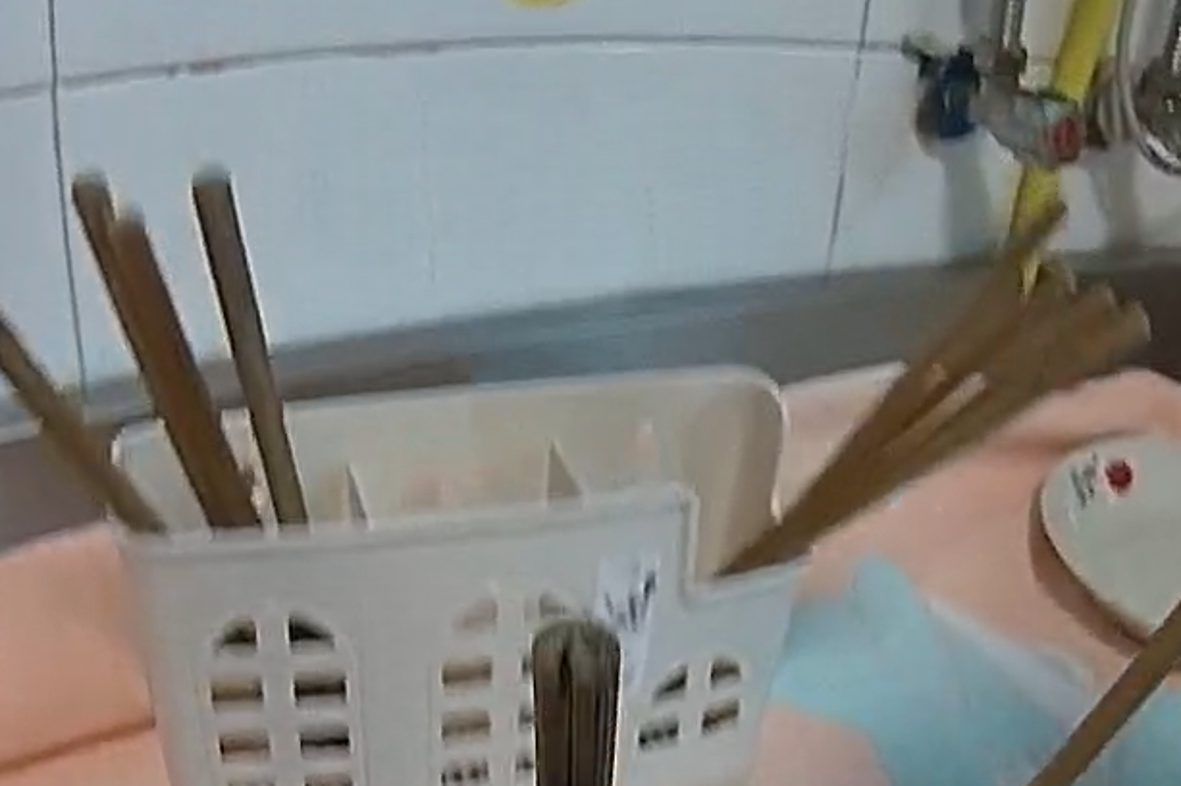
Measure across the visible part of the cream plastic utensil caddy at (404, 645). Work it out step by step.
Physical size ≈ 18.3 cm
Edge pixels: (150, 675), (791, 600)
Apparent size = √((791 - 150)² + (675 - 600)²) = 645 px
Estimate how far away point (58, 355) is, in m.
0.385
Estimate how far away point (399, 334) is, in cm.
44.2
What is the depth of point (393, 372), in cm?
42.6
